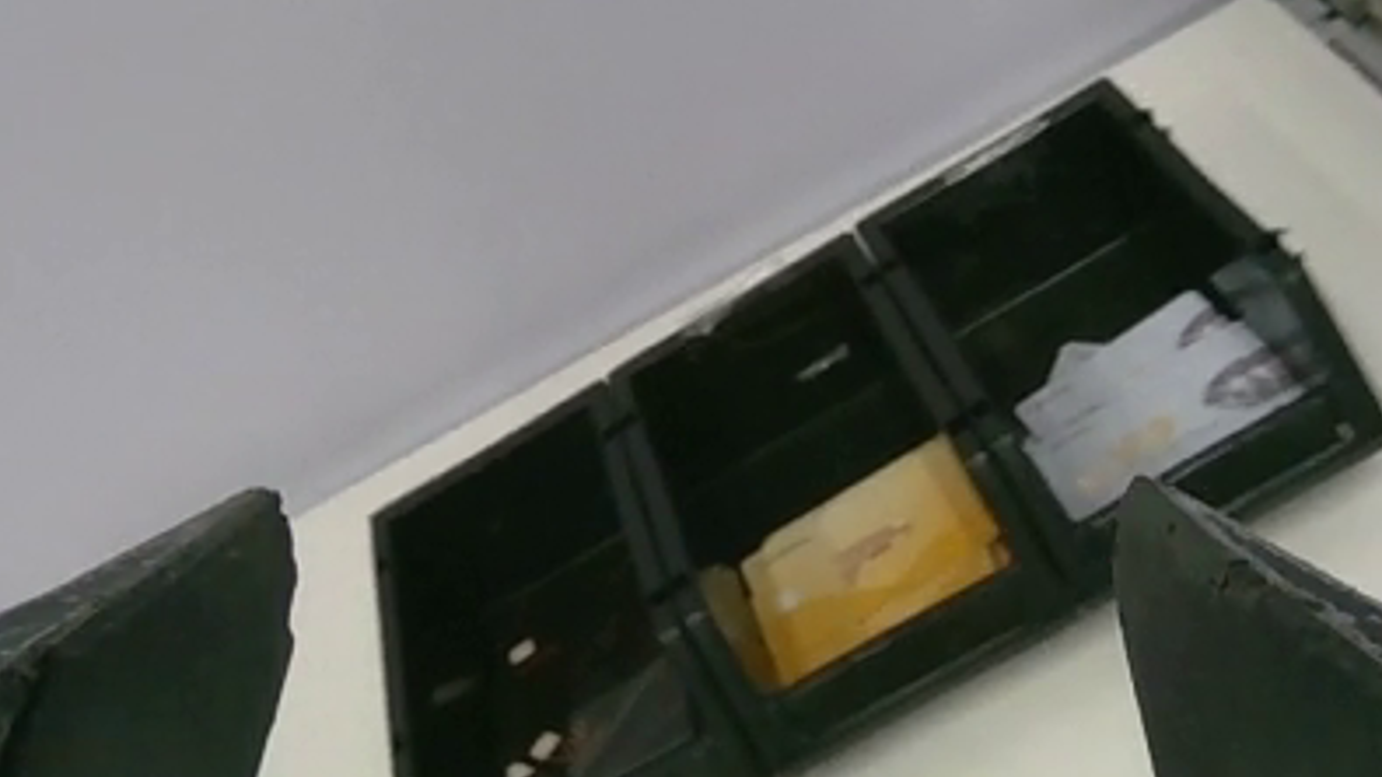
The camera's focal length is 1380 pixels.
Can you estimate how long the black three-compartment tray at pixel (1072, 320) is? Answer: 36.1cm
